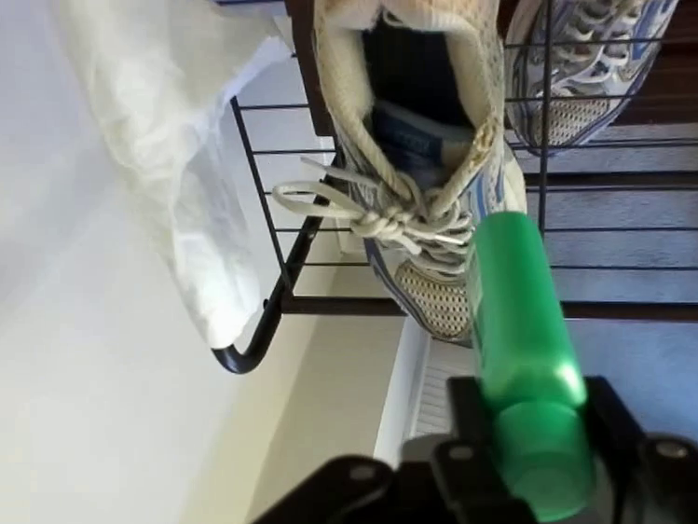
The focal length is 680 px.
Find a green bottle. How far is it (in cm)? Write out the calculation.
Position in the image: (524, 309)
Opposite edges: (478, 377), (575, 356)
Apparent size = sqrt((575 - 478)^2 + (377 - 356)^2) = 99 px
Actual size ≈ 2.3 cm
Distance from the camera = focal length * actual size / apparent size = 680 * 2.3 / 99 = 15.8 cm
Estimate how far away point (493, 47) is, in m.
0.29
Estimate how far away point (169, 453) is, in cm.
96.8
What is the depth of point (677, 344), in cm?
186.5
